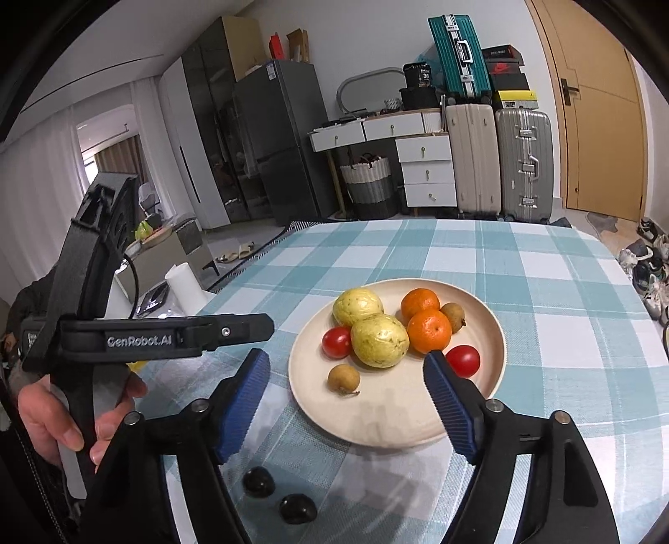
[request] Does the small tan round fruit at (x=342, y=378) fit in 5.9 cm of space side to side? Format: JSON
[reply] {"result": true}
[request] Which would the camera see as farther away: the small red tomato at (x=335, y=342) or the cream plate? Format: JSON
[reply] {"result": "small red tomato"}
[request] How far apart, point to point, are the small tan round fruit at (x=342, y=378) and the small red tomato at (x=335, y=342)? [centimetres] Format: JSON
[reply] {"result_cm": 4.7}
